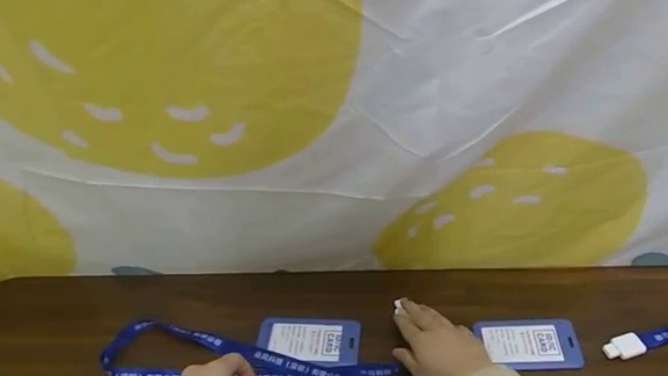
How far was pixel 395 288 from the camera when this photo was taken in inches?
27.44

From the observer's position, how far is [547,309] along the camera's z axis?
0.648m

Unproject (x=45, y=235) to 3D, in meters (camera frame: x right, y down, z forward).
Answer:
(-0.295, 0.056, 0.640)

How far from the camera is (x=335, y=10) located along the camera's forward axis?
0.427m

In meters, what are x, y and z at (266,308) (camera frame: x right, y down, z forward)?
(-0.077, 0.153, 0.681)

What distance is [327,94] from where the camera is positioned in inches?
18.98

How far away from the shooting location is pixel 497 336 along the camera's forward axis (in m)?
0.617

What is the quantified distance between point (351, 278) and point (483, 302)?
16.3 cm

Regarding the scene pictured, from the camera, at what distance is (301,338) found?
632mm

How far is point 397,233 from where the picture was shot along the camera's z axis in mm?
644

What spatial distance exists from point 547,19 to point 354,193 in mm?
230

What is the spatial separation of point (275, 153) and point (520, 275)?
358 mm

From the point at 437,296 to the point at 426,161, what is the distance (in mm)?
237

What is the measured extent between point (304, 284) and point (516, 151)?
1.030 feet

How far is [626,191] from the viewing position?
0.599 m

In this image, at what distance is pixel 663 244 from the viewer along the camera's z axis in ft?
2.167

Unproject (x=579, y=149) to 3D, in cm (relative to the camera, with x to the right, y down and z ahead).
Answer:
(22.9, -4.0, 54.5)
